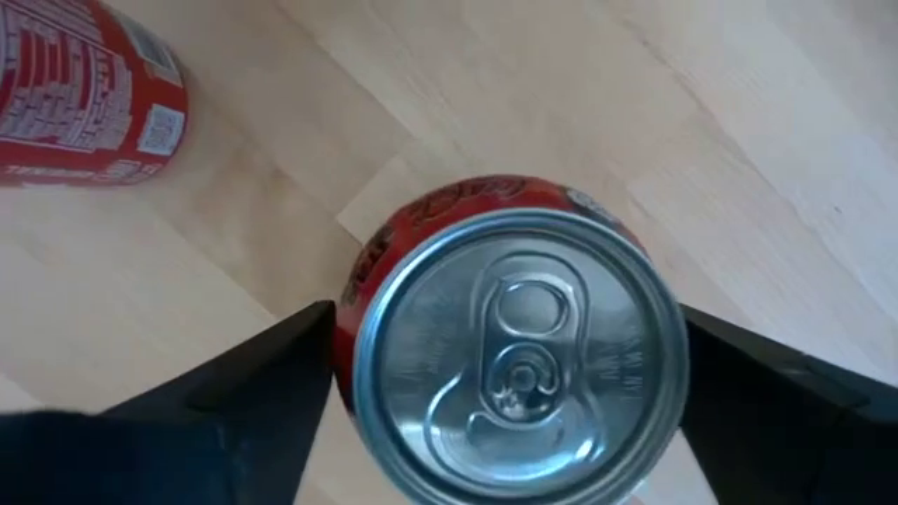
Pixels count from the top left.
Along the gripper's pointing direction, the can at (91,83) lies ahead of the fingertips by 3.5 centimeters.
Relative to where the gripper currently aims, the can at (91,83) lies 10.7 centimeters to the left and 5.6 centimeters up.
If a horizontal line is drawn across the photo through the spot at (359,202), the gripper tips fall below it.
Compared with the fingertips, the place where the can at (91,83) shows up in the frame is higher.
